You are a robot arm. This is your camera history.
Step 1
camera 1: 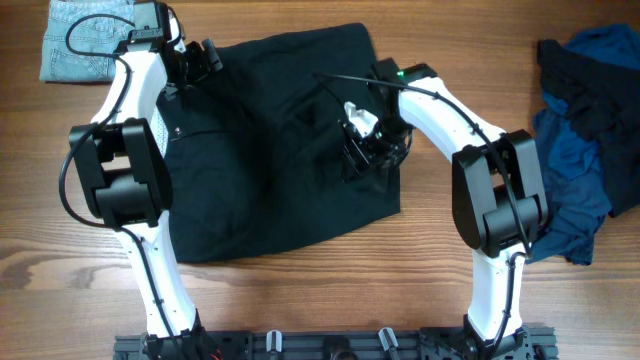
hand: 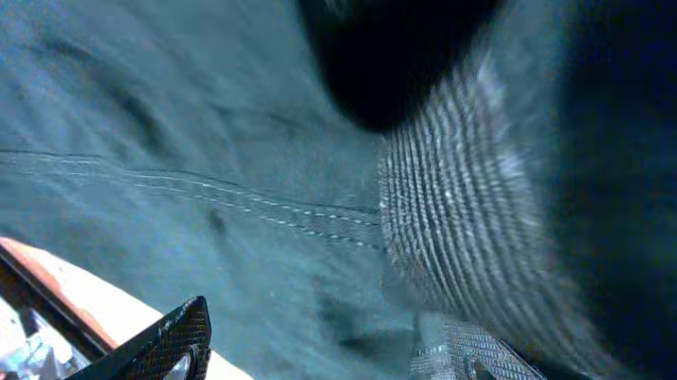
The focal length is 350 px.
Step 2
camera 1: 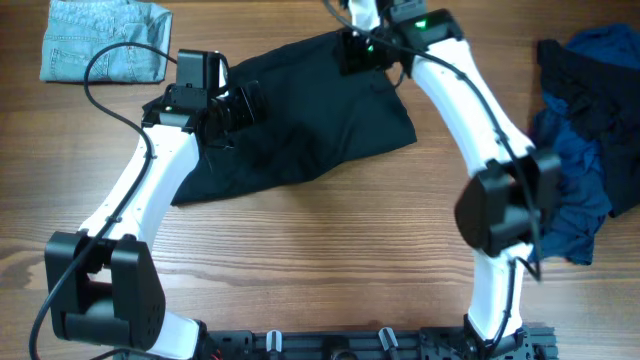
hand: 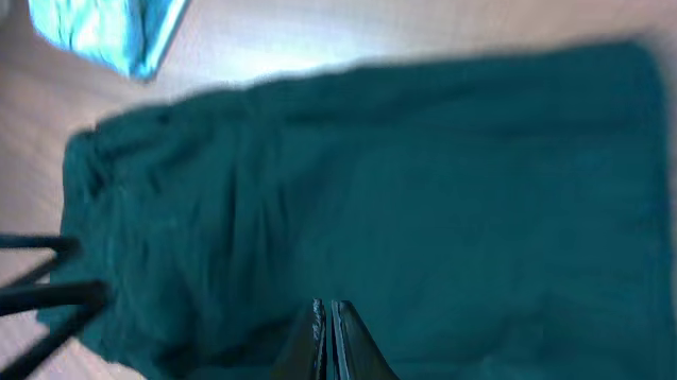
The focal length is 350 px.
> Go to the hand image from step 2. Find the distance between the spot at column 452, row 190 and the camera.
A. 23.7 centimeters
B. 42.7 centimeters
A. 23.7 centimeters
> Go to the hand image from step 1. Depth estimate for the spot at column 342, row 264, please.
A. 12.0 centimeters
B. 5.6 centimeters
A. 12.0 centimeters
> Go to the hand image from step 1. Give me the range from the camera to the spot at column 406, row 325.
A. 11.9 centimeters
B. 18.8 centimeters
A. 11.9 centimeters
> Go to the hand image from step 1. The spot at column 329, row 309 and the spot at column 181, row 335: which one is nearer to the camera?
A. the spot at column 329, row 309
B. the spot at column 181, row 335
B. the spot at column 181, row 335
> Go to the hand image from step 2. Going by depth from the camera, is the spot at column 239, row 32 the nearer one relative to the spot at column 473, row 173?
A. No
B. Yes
A. No
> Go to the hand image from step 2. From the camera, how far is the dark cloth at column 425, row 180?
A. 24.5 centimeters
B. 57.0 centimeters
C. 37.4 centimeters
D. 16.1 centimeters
A. 24.5 centimeters
